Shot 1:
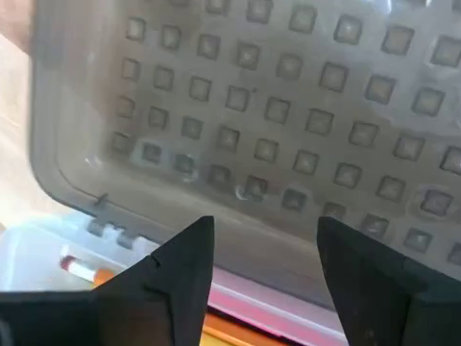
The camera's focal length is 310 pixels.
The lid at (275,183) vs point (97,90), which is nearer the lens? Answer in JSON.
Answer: {"estimate": "lid at (275,183)"}
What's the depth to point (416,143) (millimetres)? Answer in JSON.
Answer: {"estimate_mm": 122}
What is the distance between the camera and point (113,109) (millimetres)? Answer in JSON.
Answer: {"estimate_mm": 155}
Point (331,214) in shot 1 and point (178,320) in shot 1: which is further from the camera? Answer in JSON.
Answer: {"estimate": "point (331,214) in shot 1"}
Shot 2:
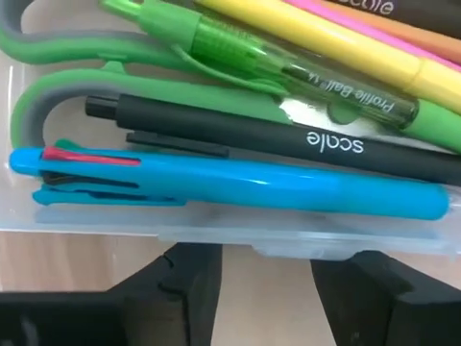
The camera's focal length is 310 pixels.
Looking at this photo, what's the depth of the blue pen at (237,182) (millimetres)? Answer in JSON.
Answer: {"estimate_mm": 74}
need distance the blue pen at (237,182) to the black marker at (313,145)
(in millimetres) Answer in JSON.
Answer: {"estimate_mm": 22}
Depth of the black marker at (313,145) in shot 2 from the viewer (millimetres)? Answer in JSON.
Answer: {"estimate_mm": 79}
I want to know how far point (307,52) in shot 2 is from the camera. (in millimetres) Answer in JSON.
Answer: {"estimate_mm": 76}
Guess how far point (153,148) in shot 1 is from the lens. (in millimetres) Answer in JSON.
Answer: {"estimate_mm": 151}
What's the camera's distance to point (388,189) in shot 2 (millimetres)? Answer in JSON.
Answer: {"estimate_mm": 79}
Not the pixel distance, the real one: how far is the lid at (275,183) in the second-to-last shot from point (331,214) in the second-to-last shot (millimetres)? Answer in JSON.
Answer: {"estimate_mm": 27}
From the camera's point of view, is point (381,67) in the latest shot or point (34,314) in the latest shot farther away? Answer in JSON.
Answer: {"estimate": "point (381,67) in the latest shot"}
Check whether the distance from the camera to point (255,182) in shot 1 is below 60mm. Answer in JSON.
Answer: {"estimate": false}
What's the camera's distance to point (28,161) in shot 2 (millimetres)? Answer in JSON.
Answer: {"estimate_mm": 75}
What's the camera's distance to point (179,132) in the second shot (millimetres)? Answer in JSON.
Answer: {"estimate_mm": 78}
